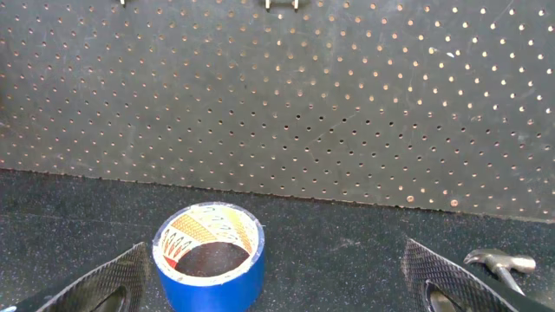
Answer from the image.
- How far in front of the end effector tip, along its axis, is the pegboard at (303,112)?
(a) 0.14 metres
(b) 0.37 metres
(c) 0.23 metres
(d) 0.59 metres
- c
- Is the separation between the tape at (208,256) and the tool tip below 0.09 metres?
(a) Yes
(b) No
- b
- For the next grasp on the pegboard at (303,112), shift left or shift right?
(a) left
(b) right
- b
